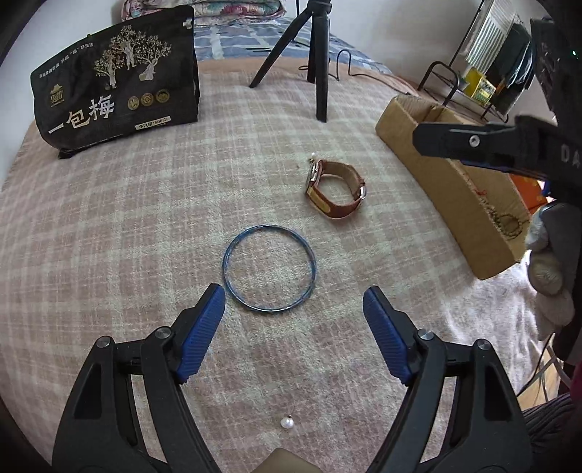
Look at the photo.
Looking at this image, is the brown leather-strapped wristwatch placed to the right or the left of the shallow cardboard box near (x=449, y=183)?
left
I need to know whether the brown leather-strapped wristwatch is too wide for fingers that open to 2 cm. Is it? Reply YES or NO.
YES
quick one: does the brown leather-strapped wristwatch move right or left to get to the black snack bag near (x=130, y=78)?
left
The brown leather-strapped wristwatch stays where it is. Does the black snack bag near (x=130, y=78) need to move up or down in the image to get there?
down
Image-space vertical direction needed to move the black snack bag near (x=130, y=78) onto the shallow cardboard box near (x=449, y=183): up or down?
down
